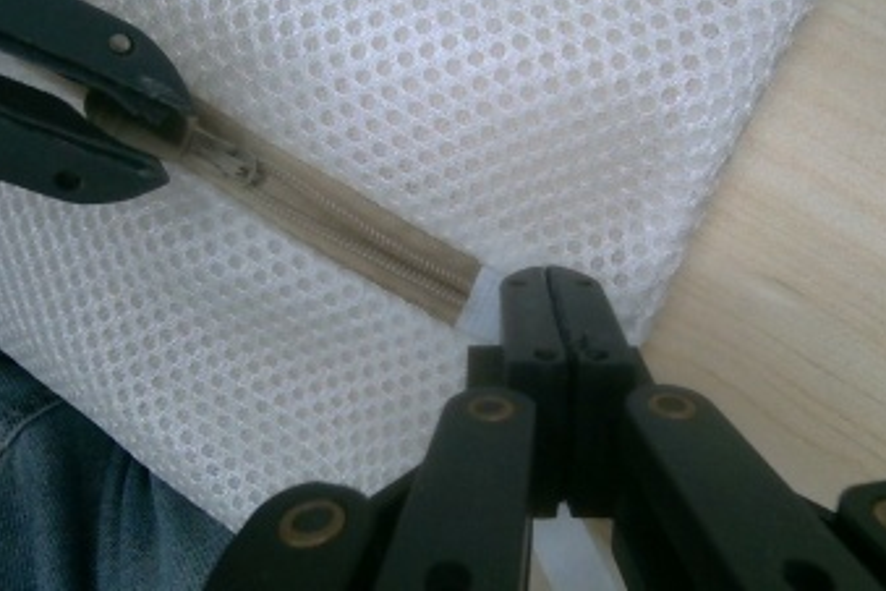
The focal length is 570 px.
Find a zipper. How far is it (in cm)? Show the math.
Position in the image: (346, 231)
Opposite edges: (285, 234), (322, 171)
Size in the image = sqrt((322 - 285)^2 + (234 - 171)^2) = 73 px
Real size ≈ 1.6 cm
Depth = focal length * real size / size in the image = 570 * 1.6 / 73 = 12.5 cm
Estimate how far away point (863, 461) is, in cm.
10.6
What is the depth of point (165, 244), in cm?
13.1
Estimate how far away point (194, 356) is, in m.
0.132
